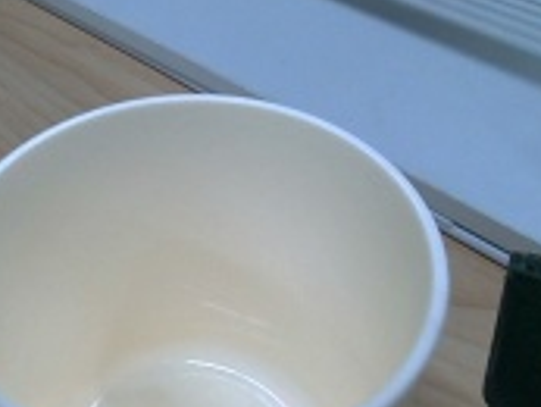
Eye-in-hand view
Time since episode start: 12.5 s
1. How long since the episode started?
It has been 12.5 s since the episode started.
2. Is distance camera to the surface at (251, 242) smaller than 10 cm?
no
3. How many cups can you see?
There is one cup in view.
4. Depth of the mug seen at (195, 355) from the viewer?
Approximately 18.7 cm.
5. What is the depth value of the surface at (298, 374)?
17.8 cm.
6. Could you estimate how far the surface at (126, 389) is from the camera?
I'd say 18.0 cm.
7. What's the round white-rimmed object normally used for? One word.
Drinking
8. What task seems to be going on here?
Possibly picking up or placing a cup
